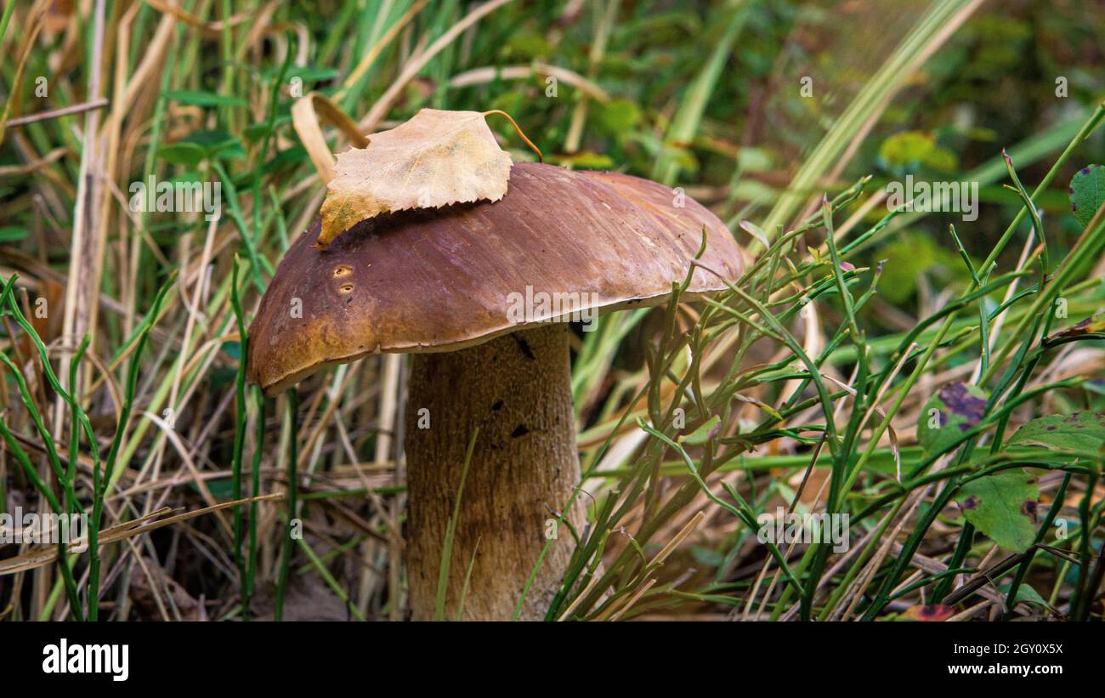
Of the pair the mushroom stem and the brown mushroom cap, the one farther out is the mushroom stem.
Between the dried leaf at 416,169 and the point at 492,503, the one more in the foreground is the dried leaf at 416,169.
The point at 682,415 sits 26.2 cm from the camera.
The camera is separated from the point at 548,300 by 22.7 cm.
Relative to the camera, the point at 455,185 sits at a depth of 23.9 cm.
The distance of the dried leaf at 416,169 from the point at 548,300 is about 4.5 cm.
